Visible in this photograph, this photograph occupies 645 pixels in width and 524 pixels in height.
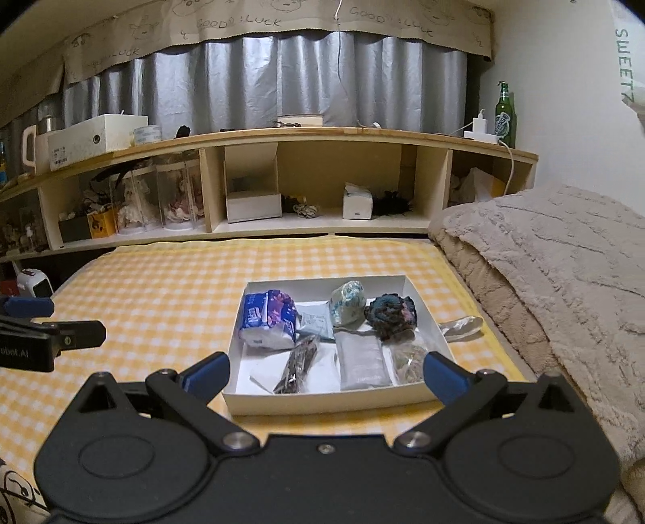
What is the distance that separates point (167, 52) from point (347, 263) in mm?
1047

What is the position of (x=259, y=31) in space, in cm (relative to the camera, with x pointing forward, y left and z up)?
(76.3, 24.3, 87.0)

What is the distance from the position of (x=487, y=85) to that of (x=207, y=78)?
1.120m

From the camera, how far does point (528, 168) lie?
0.807 metres

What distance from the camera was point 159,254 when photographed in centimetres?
73.6

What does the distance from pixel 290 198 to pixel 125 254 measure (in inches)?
22.22

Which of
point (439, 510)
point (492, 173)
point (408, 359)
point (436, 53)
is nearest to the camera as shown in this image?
point (439, 510)

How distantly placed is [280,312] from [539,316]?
1.494 ft

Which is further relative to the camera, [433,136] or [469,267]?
[433,136]

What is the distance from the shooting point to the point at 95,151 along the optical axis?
605mm

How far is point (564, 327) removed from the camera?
362 mm

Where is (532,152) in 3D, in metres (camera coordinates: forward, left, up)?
(0.789, -0.702, 0.438)

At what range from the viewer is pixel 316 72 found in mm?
888

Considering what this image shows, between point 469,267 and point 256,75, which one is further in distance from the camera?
point 256,75

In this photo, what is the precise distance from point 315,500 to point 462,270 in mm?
701

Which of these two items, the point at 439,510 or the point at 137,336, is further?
the point at 137,336

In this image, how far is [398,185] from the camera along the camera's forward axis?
3.455 ft

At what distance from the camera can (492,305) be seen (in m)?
0.549

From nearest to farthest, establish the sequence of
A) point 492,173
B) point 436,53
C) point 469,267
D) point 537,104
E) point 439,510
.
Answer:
point 439,510, point 469,267, point 537,104, point 436,53, point 492,173

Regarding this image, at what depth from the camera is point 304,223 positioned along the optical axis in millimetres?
878

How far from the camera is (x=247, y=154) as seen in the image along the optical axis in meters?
0.827

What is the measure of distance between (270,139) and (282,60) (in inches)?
17.69

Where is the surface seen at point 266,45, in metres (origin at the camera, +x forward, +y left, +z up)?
(0.813, 0.222, 0.837)
